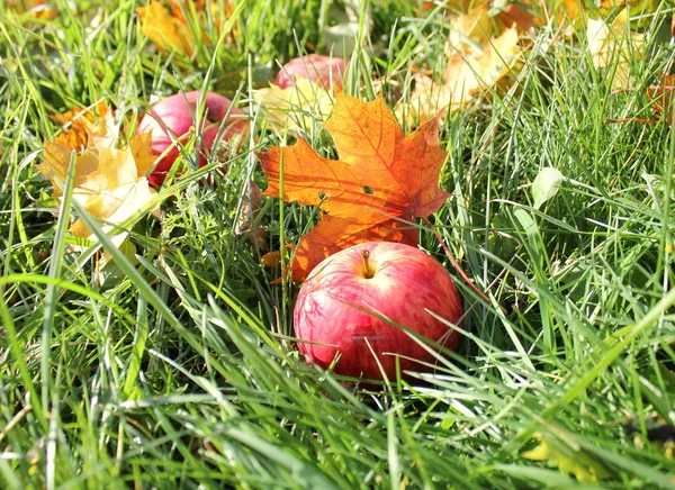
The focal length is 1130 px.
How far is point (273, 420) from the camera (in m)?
0.49
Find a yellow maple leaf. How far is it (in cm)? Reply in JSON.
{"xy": [104, 180], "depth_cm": 64.0}
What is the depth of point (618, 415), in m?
0.48
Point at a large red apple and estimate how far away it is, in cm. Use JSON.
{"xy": [366, 305], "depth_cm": 54.3}
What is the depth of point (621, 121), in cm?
63.3
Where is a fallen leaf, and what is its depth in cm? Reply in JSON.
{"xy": [360, 181], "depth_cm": 59.4}
